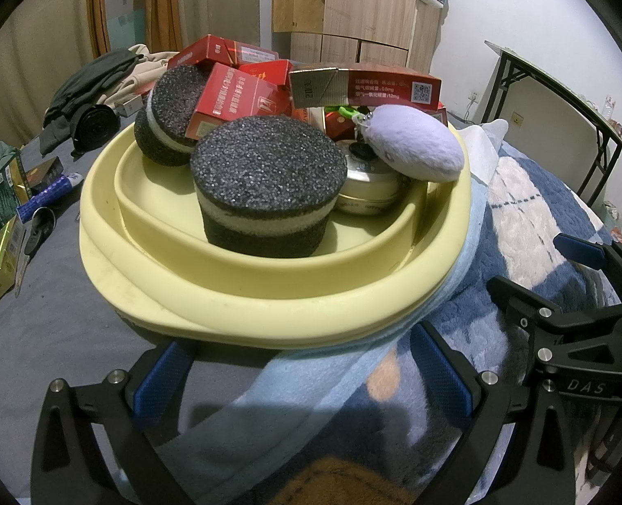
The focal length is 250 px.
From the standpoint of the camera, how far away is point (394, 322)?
3.09 inches

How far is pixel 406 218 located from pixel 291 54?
6.899ft

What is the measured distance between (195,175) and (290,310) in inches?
2.33

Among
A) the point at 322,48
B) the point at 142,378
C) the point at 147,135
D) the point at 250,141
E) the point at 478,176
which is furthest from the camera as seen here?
the point at 322,48

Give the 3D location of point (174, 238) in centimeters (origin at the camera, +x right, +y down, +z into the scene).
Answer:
(-5.2, -0.6, 8.5)

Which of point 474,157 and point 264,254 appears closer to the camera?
point 264,254

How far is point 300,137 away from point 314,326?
0.261 ft

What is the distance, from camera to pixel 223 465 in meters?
0.057

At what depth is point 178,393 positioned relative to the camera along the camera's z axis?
0.081m

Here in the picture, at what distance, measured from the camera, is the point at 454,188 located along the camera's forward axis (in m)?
0.103

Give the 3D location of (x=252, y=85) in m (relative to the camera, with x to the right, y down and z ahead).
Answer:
(-0.035, -0.102, 0.124)

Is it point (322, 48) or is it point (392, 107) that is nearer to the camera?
point (392, 107)

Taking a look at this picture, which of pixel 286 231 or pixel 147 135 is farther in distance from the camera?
pixel 147 135

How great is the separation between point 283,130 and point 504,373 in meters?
0.165

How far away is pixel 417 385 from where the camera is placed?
8.9 cm

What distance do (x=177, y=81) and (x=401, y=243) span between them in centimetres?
15.8

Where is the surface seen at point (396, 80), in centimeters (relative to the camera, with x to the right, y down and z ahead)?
(4.5, -9.0, 10.1)

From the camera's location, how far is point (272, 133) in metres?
0.099

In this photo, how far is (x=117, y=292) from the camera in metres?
0.070

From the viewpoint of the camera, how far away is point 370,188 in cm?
11.8

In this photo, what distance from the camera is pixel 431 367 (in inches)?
3.26

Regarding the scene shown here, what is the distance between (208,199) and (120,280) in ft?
0.152

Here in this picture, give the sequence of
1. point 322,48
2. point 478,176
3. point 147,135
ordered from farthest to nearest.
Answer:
1. point 322,48
2. point 478,176
3. point 147,135
